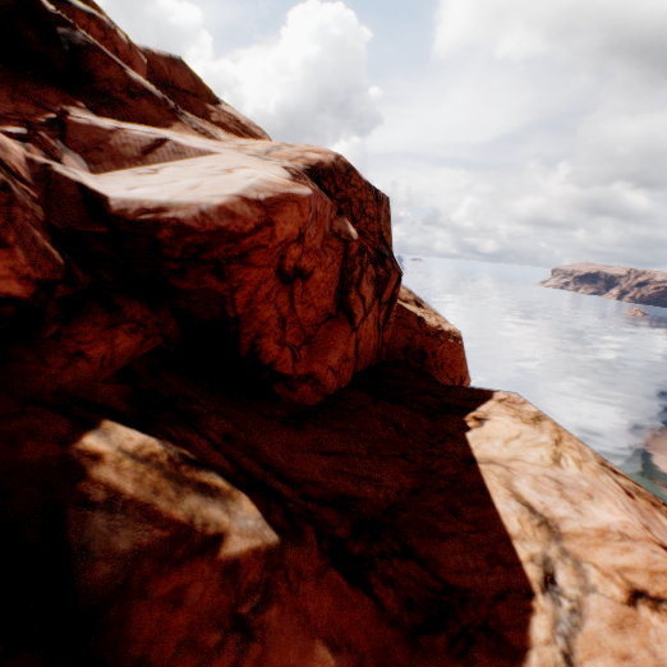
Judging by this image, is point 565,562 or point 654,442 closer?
point 565,562

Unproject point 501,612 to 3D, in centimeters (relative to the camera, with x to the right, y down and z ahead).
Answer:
(274, 455, 693)

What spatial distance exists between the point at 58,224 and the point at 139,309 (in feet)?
7.87

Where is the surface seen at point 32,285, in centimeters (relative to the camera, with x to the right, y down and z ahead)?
(-483, -78, 644)

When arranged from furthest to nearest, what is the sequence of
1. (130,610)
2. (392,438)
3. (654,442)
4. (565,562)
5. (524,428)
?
(654,442), (524,428), (392,438), (565,562), (130,610)

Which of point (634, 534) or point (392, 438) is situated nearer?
point (634, 534)

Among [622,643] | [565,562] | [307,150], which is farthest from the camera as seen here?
[307,150]

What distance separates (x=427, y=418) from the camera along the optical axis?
1164 cm

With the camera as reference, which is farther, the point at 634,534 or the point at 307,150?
the point at 307,150

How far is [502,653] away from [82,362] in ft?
26.6

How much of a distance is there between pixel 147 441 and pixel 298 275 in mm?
5600

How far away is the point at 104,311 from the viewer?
7.46 metres

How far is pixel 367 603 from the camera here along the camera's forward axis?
6.57 meters

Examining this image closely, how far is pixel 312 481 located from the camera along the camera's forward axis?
8075 millimetres

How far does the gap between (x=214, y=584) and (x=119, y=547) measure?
130 centimetres

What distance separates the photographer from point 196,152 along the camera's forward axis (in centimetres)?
1210

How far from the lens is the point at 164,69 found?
23762mm

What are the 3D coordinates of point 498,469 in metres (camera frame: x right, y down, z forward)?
(3.76, 3.08, 9.53)

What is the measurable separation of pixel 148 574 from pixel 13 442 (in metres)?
2.34

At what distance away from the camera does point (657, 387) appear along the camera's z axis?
68565mm

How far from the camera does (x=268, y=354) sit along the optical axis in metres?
9.98

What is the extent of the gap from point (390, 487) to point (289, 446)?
89.5 inches

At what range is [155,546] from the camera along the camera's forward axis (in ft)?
16.7
